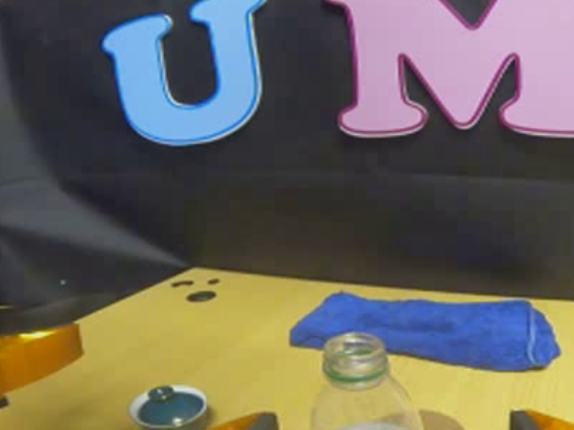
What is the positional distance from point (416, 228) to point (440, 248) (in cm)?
5.0

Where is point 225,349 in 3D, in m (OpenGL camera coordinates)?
(-0.088, -0.200, -0.579)

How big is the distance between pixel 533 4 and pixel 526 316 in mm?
473

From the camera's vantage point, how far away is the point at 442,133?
0.563m

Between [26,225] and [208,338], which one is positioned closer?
[208,338]

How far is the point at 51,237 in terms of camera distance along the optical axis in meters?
0.829

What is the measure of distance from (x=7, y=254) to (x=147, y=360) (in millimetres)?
490

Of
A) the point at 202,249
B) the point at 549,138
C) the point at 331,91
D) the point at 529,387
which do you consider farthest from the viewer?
the point at 202,249

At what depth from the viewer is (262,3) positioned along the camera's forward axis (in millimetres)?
593

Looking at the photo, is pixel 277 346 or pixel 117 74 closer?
pixel 277 346

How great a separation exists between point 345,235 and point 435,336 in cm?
24.3

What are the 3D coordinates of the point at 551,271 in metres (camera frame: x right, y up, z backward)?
(0.380, -0.088, -0.567)

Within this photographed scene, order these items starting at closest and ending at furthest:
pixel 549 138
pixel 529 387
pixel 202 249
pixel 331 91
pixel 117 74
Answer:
pixel 529 387
pixel 549 138
pixel 331 91
pixel 117 74
pixel 202 249

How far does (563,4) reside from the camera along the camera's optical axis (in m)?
0.431

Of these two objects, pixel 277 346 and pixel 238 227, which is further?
pixel 238 227

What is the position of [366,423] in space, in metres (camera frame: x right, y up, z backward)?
(0.034, -0.114, -0.195)

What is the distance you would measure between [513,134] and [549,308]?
0.977 feet

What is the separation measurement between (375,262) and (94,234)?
55.1 cm

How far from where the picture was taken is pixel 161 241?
0.873 m

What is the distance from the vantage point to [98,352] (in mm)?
598

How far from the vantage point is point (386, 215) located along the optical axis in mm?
650

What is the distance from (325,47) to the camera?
586mm

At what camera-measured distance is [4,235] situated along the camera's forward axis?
80.7cm
